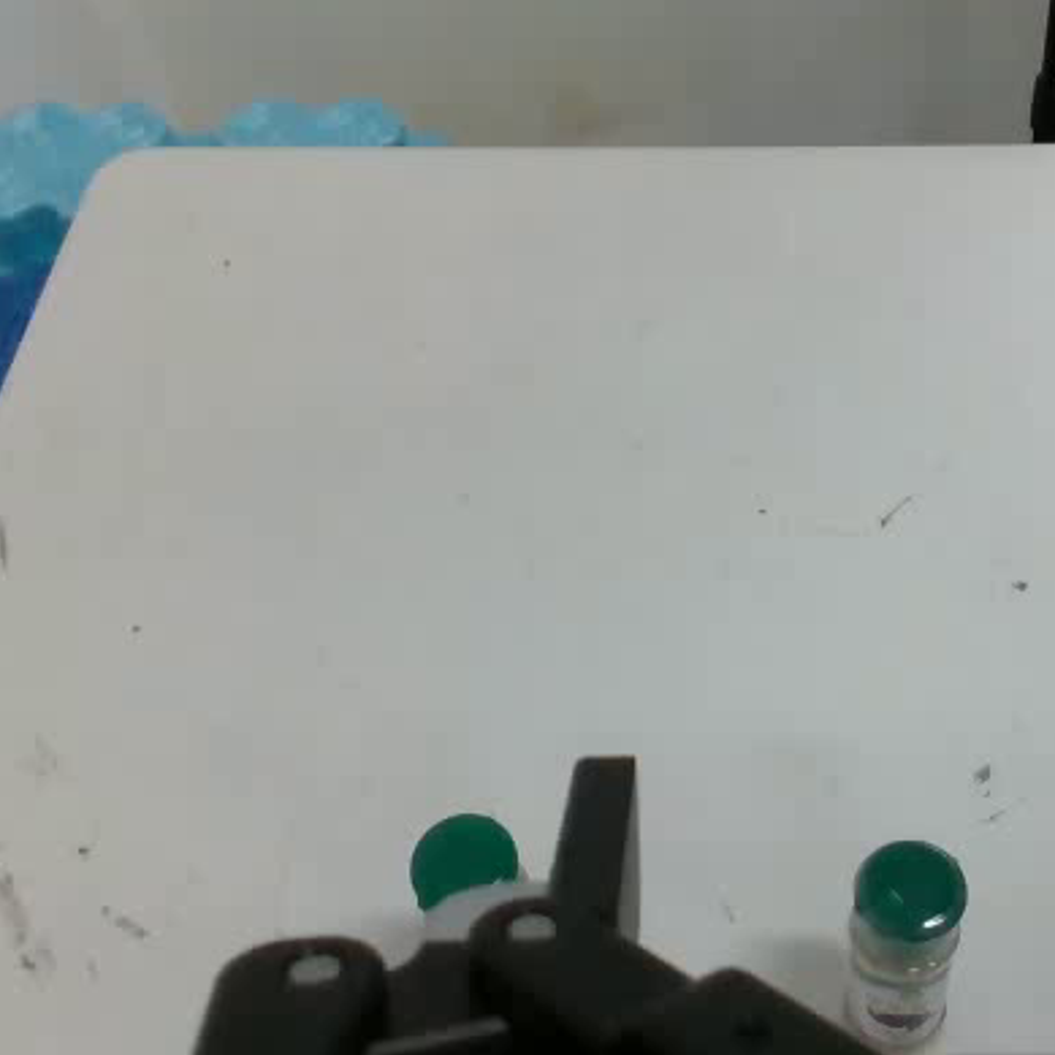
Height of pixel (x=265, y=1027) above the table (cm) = 47.5
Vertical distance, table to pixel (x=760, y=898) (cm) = 0.0
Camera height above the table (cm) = 58.9
